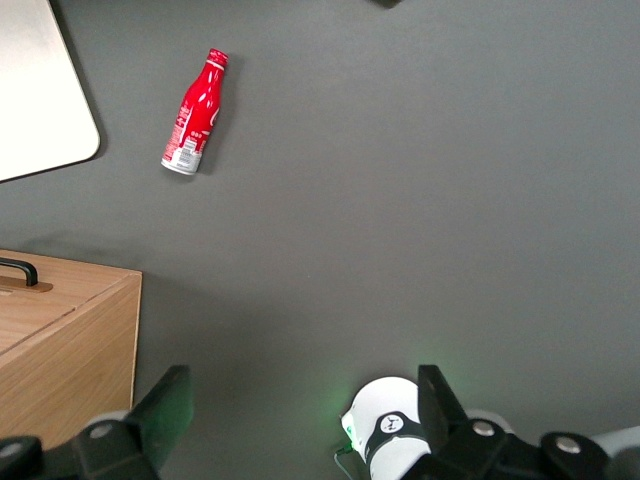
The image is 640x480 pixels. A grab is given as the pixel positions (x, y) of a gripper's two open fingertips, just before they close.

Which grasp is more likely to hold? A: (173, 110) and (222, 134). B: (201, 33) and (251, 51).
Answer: A

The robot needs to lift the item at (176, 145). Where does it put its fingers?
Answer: [[179, 104], [222, 123]]

